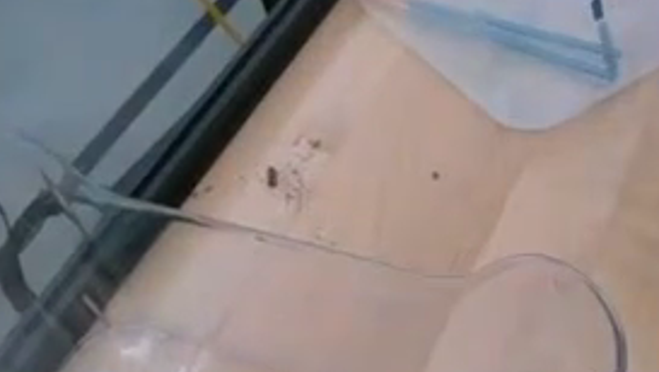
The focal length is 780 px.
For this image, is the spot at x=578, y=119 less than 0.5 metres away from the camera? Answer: yes
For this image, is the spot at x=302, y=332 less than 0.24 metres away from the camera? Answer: no
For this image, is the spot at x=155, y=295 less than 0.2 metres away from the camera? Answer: no
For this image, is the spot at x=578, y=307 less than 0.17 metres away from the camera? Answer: no
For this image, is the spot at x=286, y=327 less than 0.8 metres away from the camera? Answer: yes
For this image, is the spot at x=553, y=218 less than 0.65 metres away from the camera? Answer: yes
